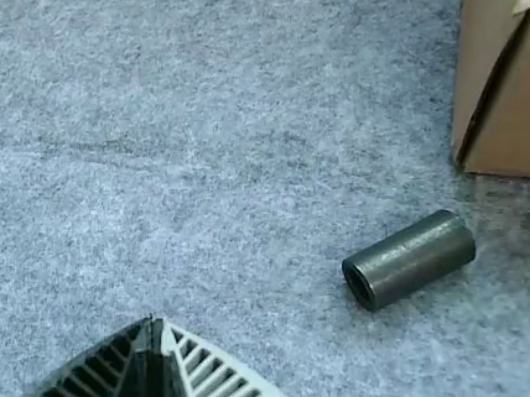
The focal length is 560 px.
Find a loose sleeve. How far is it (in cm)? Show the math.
Location: (409, 259)
Endpoints: (351, 290), (468, 229)
Size in the image = sqrt((468 - 351)^2 + (290 - 229)^2) = 132 px
Physical size: about 3.6 cm
Depth = focal length * physical size / size in the image = 560 * 3.6 / 132 = 15.3 cm
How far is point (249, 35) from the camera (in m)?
0.226
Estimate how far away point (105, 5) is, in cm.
24.9
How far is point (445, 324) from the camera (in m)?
0.163
